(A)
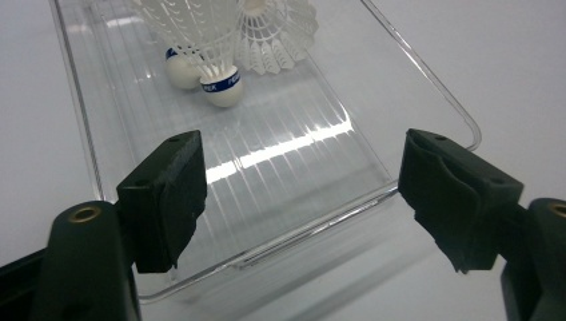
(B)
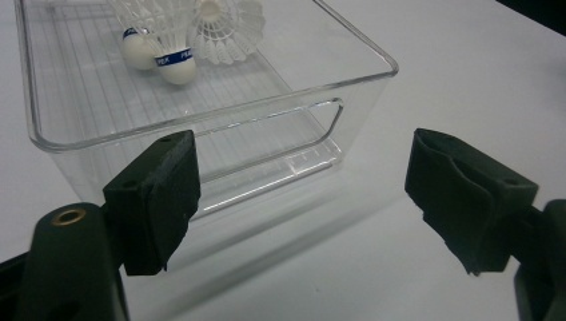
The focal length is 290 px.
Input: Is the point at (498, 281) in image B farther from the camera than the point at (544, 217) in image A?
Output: Yes.
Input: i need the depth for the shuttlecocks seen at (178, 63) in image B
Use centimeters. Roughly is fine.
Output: 20
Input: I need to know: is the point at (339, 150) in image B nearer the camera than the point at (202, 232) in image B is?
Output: No.
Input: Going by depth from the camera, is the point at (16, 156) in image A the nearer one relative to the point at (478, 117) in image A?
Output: Yes.
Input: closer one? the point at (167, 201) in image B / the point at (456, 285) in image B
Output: point at (167, 201) in image B
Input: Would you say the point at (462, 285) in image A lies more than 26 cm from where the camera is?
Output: No.
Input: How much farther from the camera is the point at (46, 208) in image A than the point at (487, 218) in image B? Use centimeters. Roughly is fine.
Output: 9
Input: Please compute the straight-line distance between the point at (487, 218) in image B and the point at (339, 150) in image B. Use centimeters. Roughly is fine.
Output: 14
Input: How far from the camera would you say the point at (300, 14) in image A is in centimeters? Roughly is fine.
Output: 21
